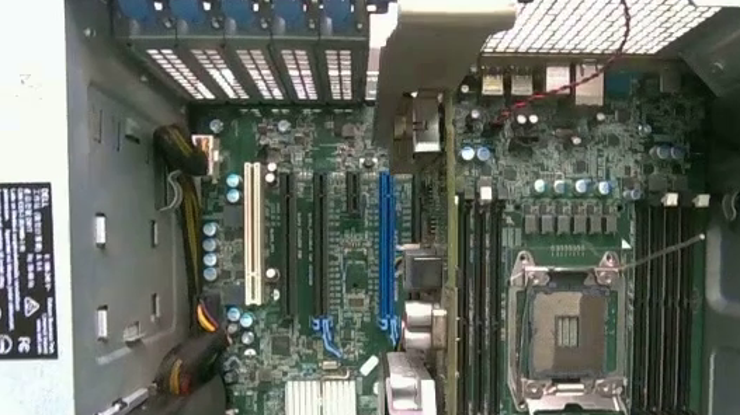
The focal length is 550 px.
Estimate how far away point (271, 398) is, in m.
0.350
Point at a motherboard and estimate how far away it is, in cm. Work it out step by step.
Location: (577, 222)
Edge pixels: (205, 290), (701, 290)
Apparent span = 701 - 205 = 496 px
Real span ≈ 31.9 cm
Distance = focal length × real span / apparent span = 550 × 31.9 / 496 = 35.4 cm
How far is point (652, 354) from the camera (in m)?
0.354
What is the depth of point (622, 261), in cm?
35.5
